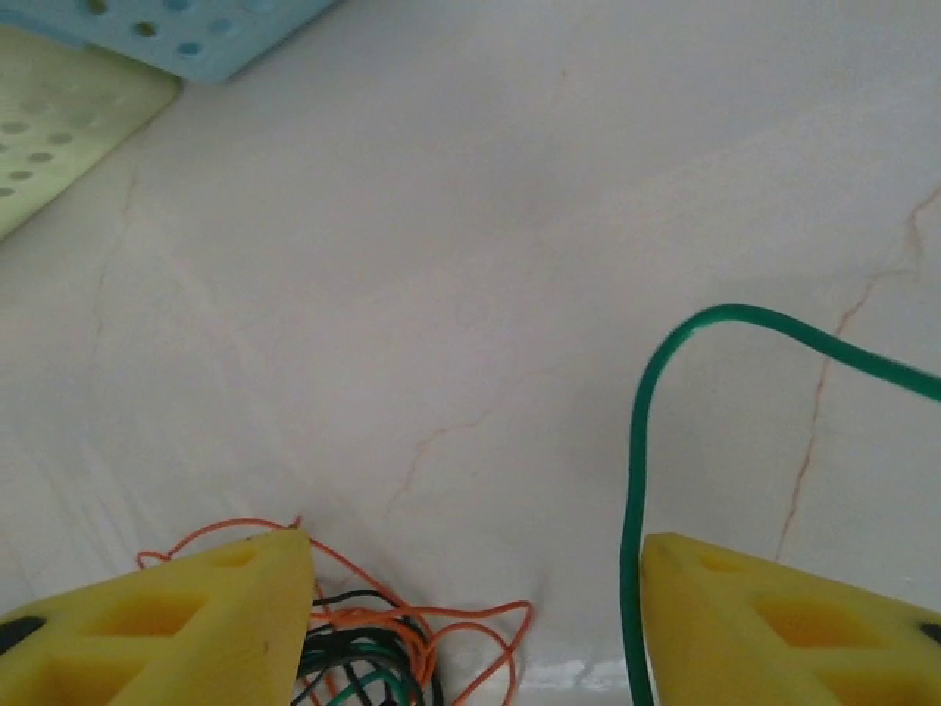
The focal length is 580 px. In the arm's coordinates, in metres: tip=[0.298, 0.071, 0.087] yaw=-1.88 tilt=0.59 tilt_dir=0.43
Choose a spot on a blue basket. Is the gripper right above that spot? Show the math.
Blue basket: at (200, 40)
Going straight down, the gripper lands at: (583, 464)
Gap right in the image ≈ -0.115 m
Gap up in the image ≈ 0.127 m
Image right, in the arm's axes = (cos(yaw), sin(yaw)) = (cos(-1.88), sin(-1.88)) = (-0.304, -0.953)
Image up, in the arm's axes = (-sin(yaw), cos(yaw)) = (0.953, -0.304)
Move = gap right * image right + gap up * image up = -0.115 * (-0.304, -0.953) + 0.127 * (0.953, -0.304) = (0.156, 0.071) m
Goal = tip + move = (0.298, 0.071) + (0.156, 0.071) = (0.454, 0.142) m
Length of the move = sqrt(0.156^2 + 0.071^2) = 0.171 m
Lined up (within 0.02 m)? 0.171 >= 0.02, so no
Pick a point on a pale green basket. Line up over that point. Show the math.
Pale green basket: at (69, 102)
Going straight down, the gripper lands at: (583, 464)
Gap right in the image ≈ -0.173 m
Gap up in the image ≈ 0.116 m
Image right, in the arm's axes = (cos(yaw), sin(yaw)) = (cos(-1.88), sin(-1.88)) = (-0.304, -0.953)
Image up, in the arm's axes = (-sin(yaw), cos(yaw)) = (0.953, -0.304)
Move = gap right * image right + gap up * image up = -0.173 * (-0.304, -0.953) + 0.116 * (0.953, -0.304) = (0.163, 0.130) m
Goal = tip + move = (0.298, 0.071) + (0.163, 0.130) = (0.461, 0.201) m
Length of the move = sqrt(0.163^2 + 0.130^2) = 0.208 m
Lined up before the move (within 0.02 m)? 0.208 >= 0.02, so no
